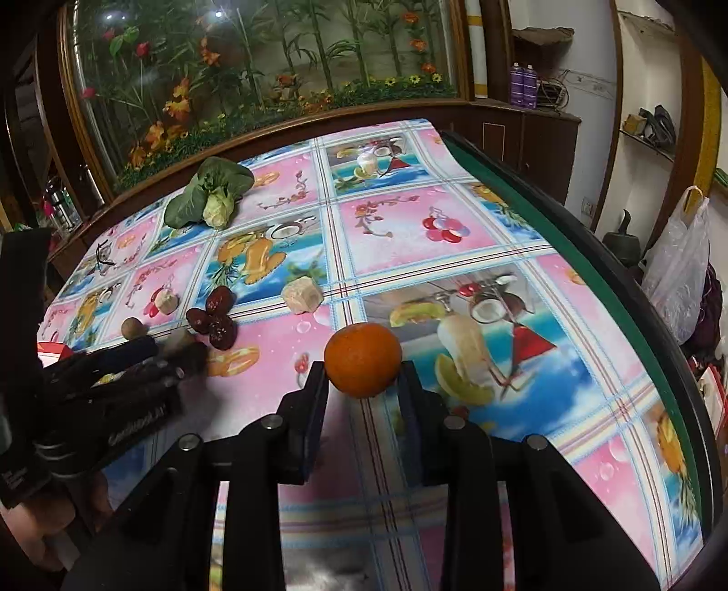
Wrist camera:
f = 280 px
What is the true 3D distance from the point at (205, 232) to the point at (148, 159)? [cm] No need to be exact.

approximately 108 cm

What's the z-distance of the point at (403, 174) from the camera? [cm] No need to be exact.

approximately 32 cm

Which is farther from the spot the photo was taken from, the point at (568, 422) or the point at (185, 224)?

the point at (185, 224)

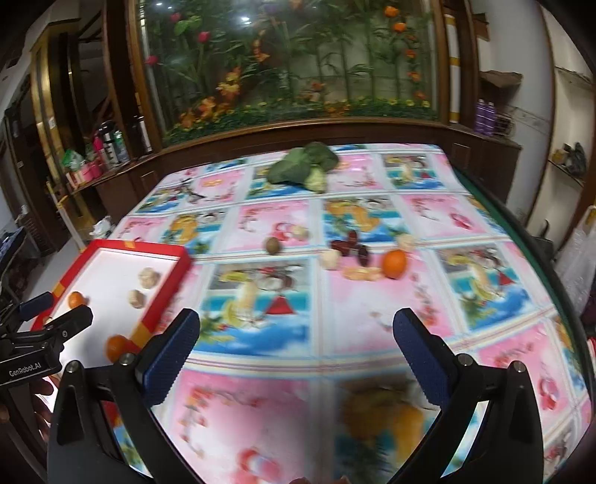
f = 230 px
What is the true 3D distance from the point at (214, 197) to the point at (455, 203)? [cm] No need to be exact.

approximately 46 cm

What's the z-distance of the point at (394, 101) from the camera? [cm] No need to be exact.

approximately 99 cm

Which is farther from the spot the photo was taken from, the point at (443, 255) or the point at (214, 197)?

the point at (214, 197)

